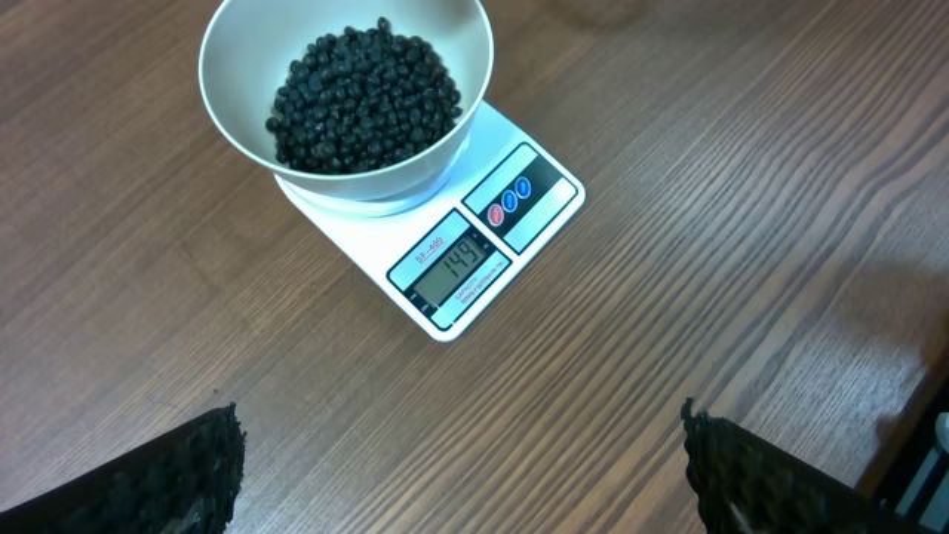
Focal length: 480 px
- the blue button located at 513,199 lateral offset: 26 millimetres to the right
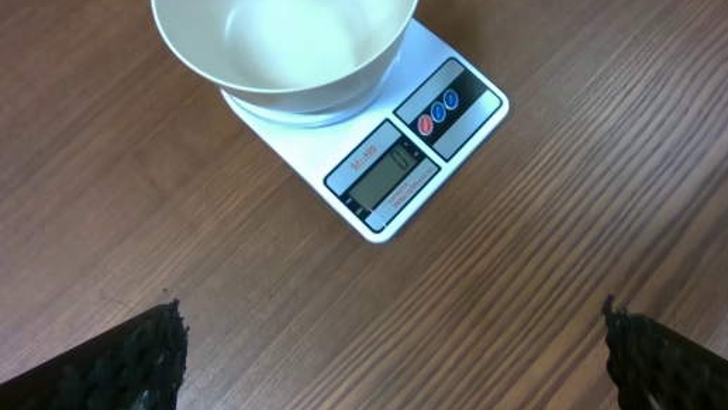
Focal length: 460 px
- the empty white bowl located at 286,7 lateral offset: 91 millimetres to the left
